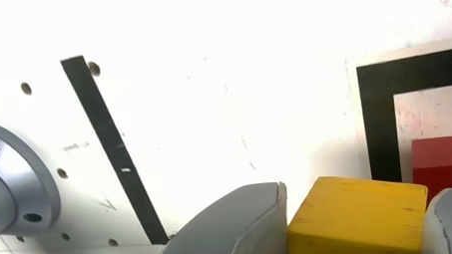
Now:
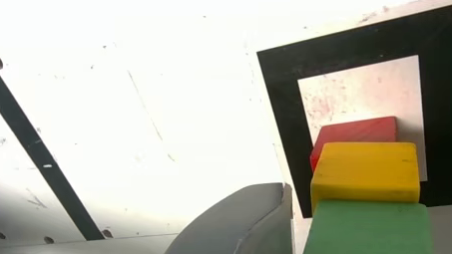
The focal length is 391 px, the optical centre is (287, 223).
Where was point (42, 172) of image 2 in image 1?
[119, 176]
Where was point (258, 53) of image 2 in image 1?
[358, 68]
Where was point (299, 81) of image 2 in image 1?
[395, 96]
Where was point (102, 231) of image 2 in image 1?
[169, 236]
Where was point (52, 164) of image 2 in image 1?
[130, 168]
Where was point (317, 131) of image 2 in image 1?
[408, 145]
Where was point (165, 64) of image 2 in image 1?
[262, 75]
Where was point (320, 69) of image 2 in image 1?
[418, 85]
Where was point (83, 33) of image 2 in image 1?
[185, 44]
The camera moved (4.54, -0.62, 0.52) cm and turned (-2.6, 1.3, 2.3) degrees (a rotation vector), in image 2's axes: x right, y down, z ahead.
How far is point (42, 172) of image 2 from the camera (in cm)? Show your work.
Same point in image 1: (119, 176)
Lens distortion: small
With the camera's turn undone = (119, 176) rotated by (2.6, -1.3, -2.3) degrees = (105, 164)
Disparity in x = 105 - 42 = 63 px
Pixels from centre = 105 - 287 = -182 px
Depth = (focal length · move right - pixels from centre · move ahead) / disparity = (391 · 4.54 - (-182) · 0.52) / 63 = (1775.14 - (-94.64)) / 63 = 1869.78 / 63 = 29.7 cm
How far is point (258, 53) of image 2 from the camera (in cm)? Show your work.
Same point in image 1: (358, 68)
Lens distortion: small
With the camera's turn undone = (358, 68) rotated by (2.6, -1.3, -2.3) degrees = (343, 45)
Disparity in x = 343 - 258 = 85 px
Pixels from centre = 343 - 287 = 56 px
Depth = (focal length · move right - pixels from centre · move ahead) / disparity = (391 · 4.54 - 56 · 0.52) / 85 = (1775.14 - 29.12) / 85 = 1746.02 / 85 = 20.5 cm
